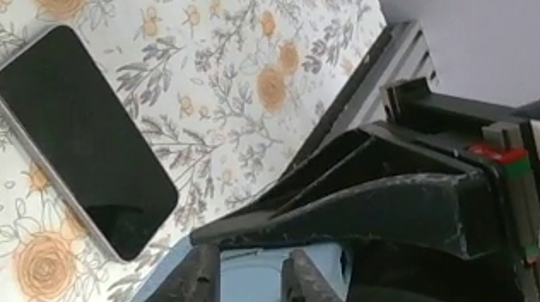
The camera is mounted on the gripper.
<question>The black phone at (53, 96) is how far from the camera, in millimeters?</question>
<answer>~391 mm</answer>
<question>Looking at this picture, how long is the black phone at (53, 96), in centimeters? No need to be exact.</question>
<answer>~14 cm</answer>
